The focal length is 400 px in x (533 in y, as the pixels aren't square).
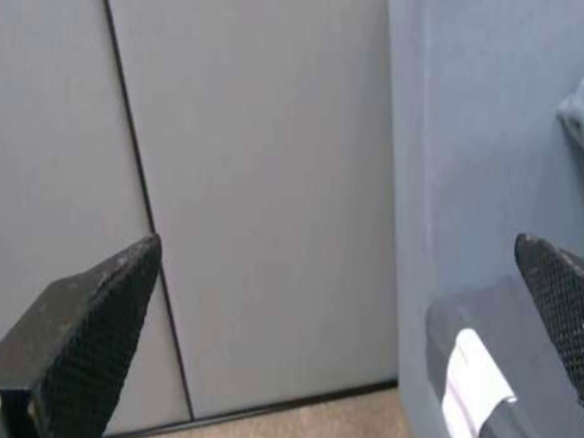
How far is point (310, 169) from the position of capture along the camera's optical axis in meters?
0.652

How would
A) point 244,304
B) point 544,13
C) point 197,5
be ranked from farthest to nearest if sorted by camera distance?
point 244,304 → point 197,5 → point 544,13

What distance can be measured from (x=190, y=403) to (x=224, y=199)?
330 millimetres

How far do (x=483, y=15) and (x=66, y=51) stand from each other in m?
0.544

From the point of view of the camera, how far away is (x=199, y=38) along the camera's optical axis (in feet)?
1.915

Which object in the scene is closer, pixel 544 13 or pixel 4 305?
pixel 544 13

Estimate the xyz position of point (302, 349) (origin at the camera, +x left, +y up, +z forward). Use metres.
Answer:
(-0.021, -0.186, 0.758)

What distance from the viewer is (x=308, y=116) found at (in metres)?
0.627

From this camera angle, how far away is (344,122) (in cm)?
63.2

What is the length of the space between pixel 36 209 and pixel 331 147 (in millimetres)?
474

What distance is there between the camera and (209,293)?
27.96 inches

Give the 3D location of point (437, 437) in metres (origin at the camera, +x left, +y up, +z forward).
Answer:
(-0.216, -0.243, 0.581)

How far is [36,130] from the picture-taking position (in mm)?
611

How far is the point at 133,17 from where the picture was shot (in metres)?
0.570

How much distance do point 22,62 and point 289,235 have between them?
1.419 ft

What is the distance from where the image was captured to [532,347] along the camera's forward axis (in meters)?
0.393

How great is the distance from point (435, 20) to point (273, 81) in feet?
0.807

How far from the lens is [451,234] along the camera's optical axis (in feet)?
1.663

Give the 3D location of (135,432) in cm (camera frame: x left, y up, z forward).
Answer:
(31.0, -31.8, 79.2)

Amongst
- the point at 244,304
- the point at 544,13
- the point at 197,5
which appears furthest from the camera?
the point at 244,304

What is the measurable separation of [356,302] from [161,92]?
16.55 inches

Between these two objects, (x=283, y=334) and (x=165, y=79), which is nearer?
(x=165, y=79)
